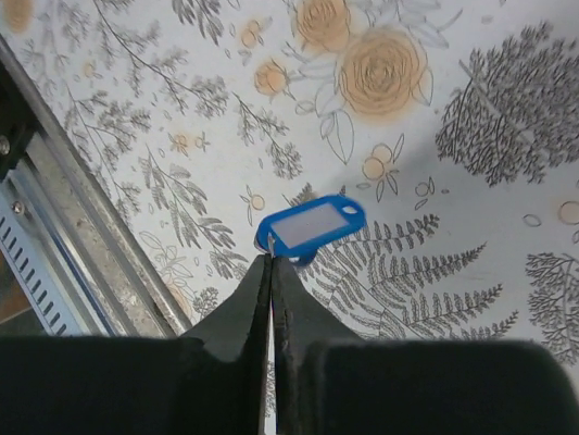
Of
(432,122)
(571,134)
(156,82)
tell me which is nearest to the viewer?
(571,134)

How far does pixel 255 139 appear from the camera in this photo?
22.9cm

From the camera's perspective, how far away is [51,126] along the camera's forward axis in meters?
0.309

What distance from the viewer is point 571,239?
0.555ft

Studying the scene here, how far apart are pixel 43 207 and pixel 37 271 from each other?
0.174 ft

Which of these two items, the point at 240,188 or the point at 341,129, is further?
the point at 240,188

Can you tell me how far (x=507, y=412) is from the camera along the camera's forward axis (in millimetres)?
32

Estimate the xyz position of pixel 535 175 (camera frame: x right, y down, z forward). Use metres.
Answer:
(0.098, -0.017, 0.172)

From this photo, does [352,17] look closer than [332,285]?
Yes

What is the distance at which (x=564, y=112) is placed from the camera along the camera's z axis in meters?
0.165

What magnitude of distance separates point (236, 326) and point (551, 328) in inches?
5.94

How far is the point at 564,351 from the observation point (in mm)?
175

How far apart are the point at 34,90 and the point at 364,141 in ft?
0.866

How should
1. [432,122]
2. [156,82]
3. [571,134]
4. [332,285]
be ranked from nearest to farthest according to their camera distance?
1. [571,134]
2. [432,122]
3. [332,285]
4. [156,82]

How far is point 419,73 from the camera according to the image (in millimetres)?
188

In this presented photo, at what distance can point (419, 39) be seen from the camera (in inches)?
7.32

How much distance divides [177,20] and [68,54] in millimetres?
102

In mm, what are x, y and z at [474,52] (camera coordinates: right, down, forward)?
(77, -68, 177)

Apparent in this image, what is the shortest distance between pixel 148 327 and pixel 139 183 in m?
0.098

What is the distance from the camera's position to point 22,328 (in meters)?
0.362

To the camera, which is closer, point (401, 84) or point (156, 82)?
point (401, 84)

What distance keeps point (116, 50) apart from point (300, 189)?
0.519 feet

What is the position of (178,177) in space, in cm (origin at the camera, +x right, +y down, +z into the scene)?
(-6.8, -2.4, 25.8)
